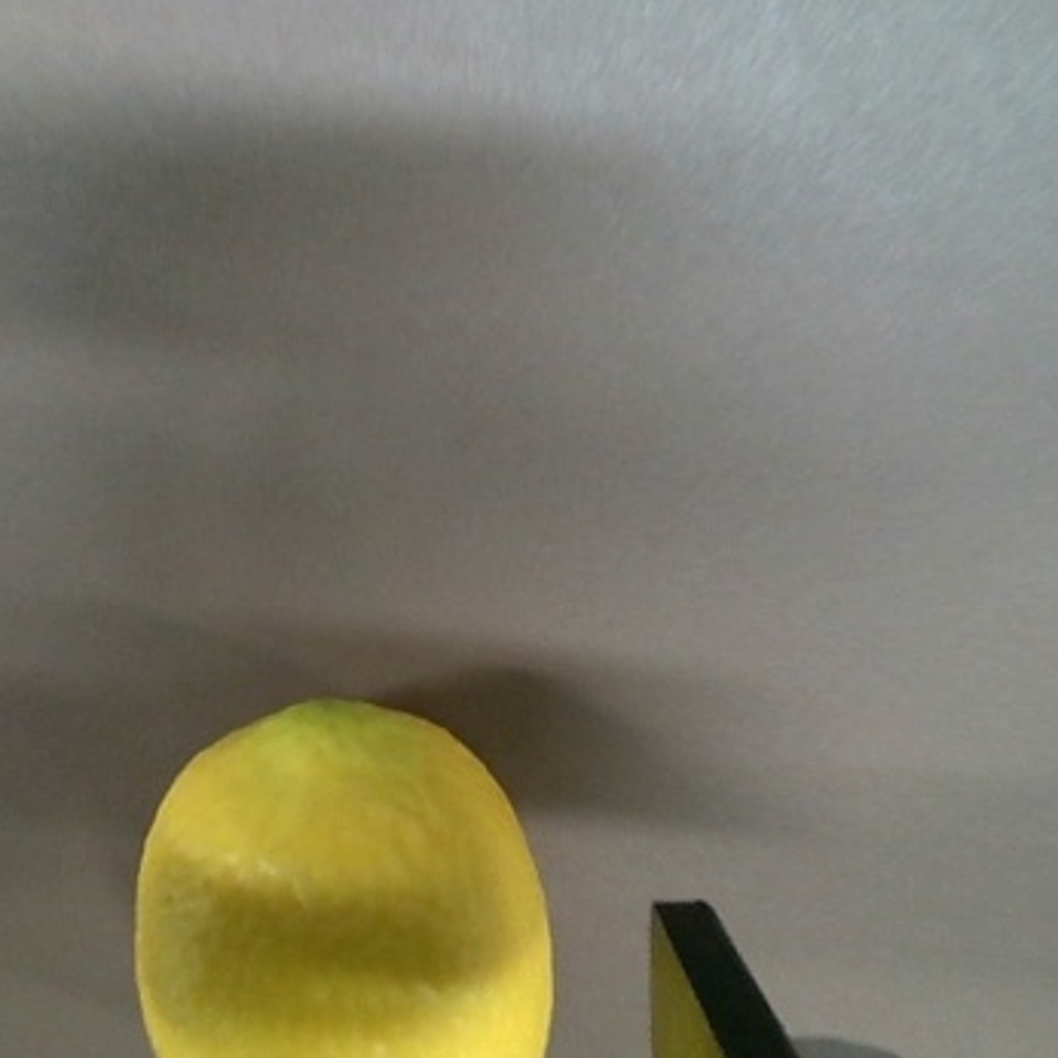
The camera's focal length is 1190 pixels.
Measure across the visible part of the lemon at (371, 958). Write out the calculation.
True size ~ 5.7 cm
Endpoints: (136, 958), (548, 958)
Apparent size = 548 - 136 = 412 px
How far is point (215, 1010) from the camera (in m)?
0.152
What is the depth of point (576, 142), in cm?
16.3
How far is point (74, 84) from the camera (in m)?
0.168
